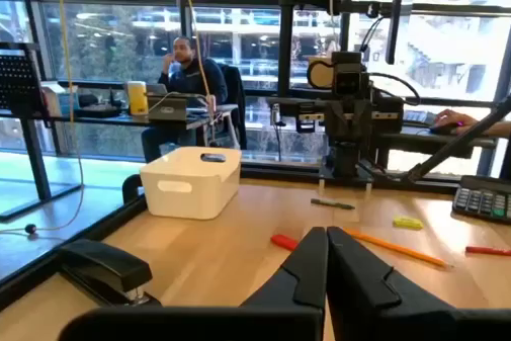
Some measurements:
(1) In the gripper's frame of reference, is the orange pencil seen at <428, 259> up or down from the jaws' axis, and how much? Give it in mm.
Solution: Go 201 mm down.
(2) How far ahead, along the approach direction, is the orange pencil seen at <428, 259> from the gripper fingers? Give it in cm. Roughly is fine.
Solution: Roughly 30 cm.
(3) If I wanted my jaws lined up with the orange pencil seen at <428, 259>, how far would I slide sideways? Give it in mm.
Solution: About 175 mm right.
